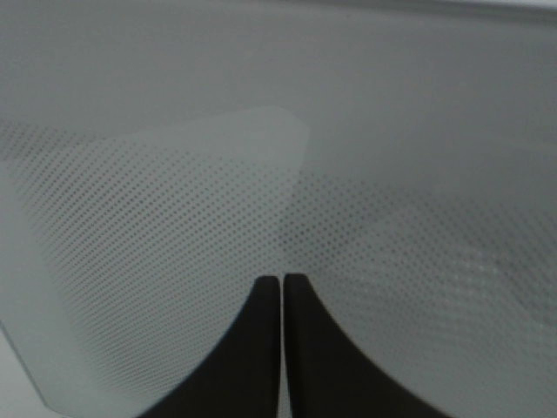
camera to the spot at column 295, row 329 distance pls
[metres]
Estimated at 0.089 metres.
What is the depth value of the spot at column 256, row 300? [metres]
I'd estimate 0.101 metres.
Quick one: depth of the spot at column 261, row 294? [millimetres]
I'd say 103 millimetres.
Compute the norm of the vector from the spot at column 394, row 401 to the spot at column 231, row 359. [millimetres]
It comes to 29 millimetres.
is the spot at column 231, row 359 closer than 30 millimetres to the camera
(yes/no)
no
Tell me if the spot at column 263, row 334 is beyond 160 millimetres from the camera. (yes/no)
no
